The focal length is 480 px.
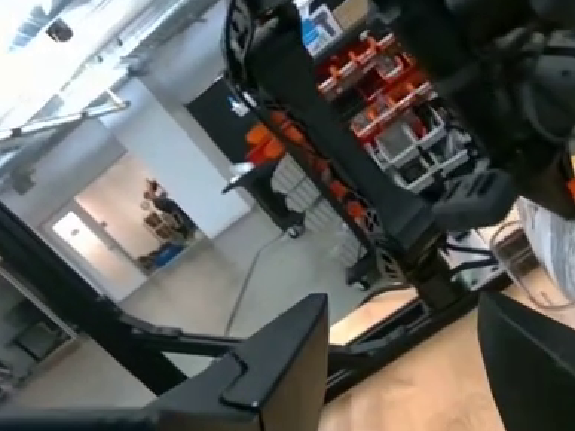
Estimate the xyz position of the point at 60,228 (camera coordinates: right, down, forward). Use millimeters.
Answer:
(-2225, 132, 5120)

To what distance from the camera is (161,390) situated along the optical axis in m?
0.649

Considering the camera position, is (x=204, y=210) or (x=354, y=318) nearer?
(x=354, y=318)

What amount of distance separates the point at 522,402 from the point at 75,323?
637mm

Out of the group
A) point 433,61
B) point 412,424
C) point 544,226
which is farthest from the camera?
point 412,424

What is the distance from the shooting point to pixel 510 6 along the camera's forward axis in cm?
23.9

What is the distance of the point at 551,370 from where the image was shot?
6.7 centimetres

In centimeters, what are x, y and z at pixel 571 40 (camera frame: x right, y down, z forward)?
(17.3, -10.7, 27.4)

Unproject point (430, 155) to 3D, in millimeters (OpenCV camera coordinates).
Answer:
(664, -279, 2164)

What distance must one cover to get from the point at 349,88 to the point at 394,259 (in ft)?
5.804

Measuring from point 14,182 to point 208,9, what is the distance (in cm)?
256.1

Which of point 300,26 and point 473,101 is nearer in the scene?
point 473,101

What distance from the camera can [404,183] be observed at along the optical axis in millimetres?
2233

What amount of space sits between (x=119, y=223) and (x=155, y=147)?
0.881m

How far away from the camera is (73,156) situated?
514.2cm

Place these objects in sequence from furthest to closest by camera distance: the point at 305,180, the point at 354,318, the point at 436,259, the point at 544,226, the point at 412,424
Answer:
the point at 305,180, the point at 354,318, the point at 436,259, the point at 412,424, the point at 544,226

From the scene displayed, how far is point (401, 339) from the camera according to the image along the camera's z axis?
1.995 ft

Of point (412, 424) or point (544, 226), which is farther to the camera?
point (412, 424)

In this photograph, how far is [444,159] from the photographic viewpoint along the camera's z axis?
215.0 centimetres

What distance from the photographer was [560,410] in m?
0.065

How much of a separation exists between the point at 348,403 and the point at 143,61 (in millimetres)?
4921

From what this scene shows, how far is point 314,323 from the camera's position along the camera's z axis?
0.087 m

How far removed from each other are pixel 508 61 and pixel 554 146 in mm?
68
